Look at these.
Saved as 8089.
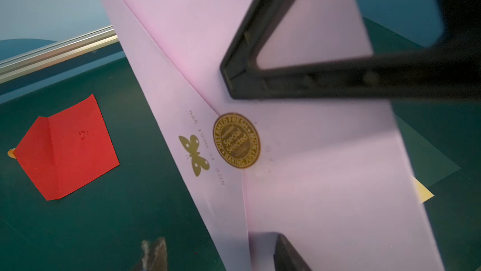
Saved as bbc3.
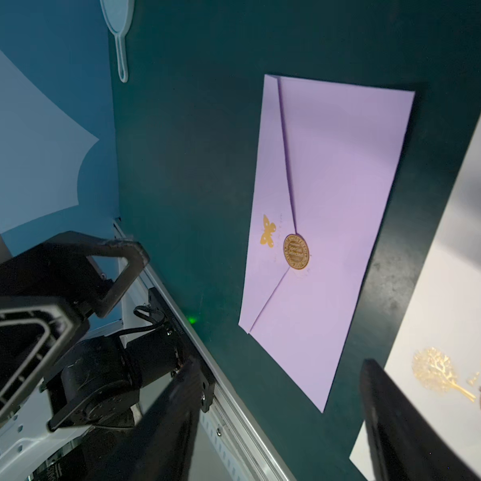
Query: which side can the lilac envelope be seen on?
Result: right
